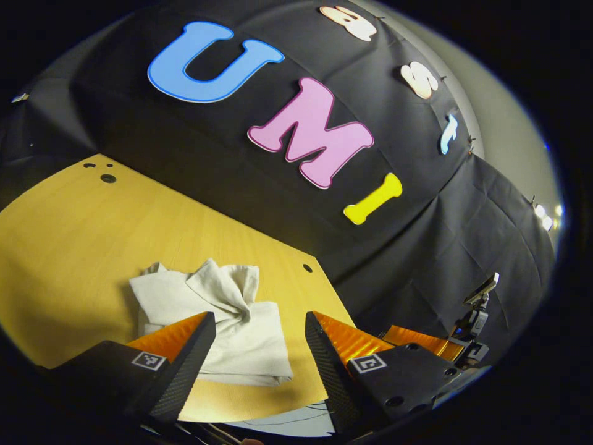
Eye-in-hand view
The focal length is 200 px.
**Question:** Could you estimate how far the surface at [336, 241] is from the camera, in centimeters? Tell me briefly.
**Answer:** Approximately 85.0 centimetres.

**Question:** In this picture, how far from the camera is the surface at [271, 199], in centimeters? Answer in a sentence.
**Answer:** It's roughly 65.0 centimetres from the lens.

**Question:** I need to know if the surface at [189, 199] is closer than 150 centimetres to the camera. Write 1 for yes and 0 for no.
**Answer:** 1

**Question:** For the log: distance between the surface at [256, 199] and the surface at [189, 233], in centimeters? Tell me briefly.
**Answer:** Around 25.0 centimetres.

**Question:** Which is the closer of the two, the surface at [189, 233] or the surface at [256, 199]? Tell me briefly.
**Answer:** The surface at [189, 233], by the look of it.

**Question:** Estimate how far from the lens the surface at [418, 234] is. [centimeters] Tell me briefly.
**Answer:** Close to 87.9 centimetres.

